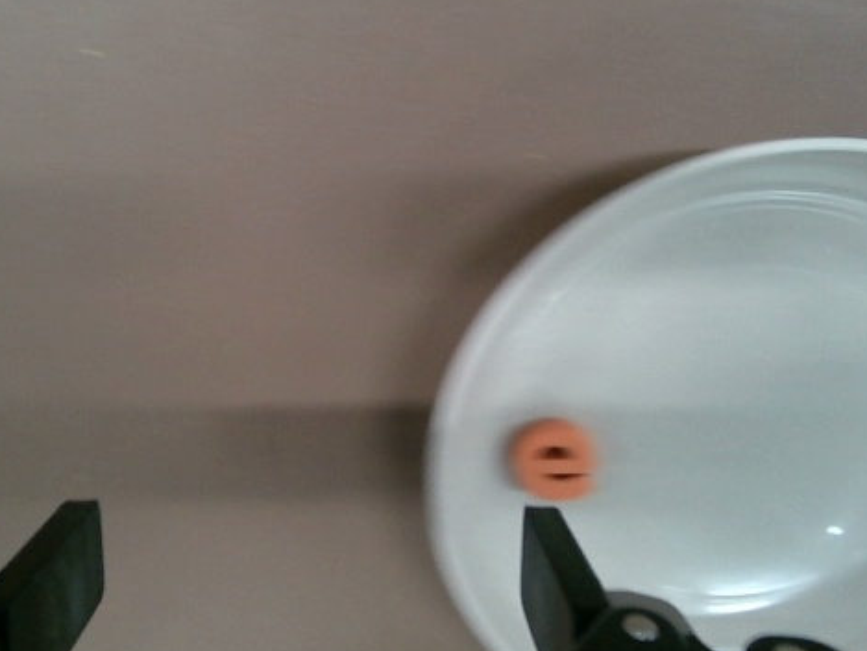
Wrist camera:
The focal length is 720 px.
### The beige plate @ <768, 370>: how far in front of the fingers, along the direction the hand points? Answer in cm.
5.6

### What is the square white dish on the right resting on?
The white dish isn't square but round, and it's resting on a brownish surface.

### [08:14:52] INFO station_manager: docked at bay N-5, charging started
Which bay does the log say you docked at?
The log says I docked at bay N-5.

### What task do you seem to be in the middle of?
Picking or placing a small orange object

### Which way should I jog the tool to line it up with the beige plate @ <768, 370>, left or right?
right

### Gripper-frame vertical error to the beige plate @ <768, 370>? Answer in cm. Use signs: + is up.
+2.0

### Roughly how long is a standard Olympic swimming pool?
A standard Olympic swimming pool is 50 metres long.

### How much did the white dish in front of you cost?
I can't tell its price from a photo.

